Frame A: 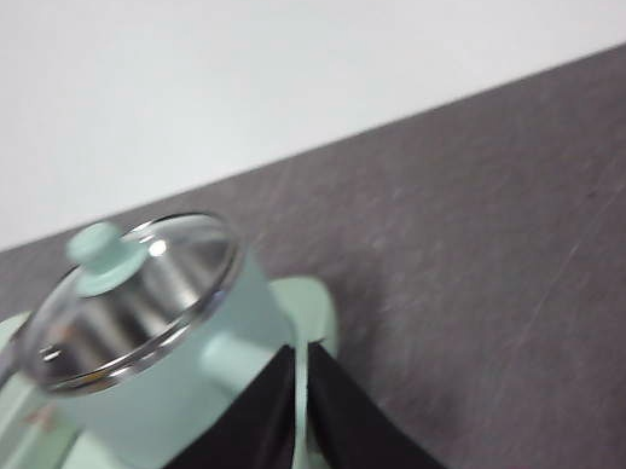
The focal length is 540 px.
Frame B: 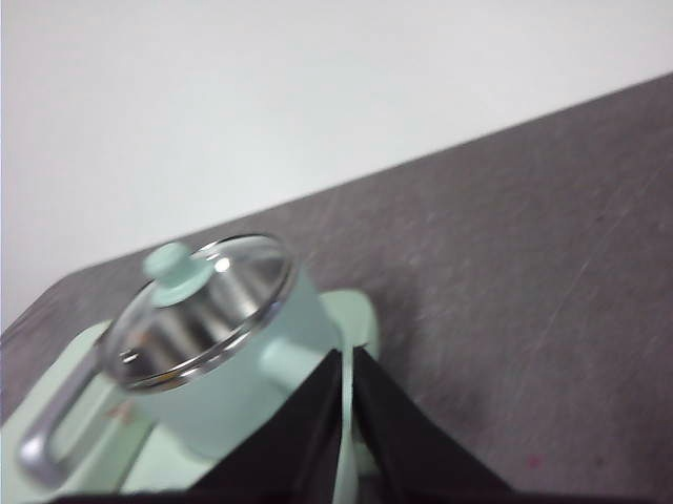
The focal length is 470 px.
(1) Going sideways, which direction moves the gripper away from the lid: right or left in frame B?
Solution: Right
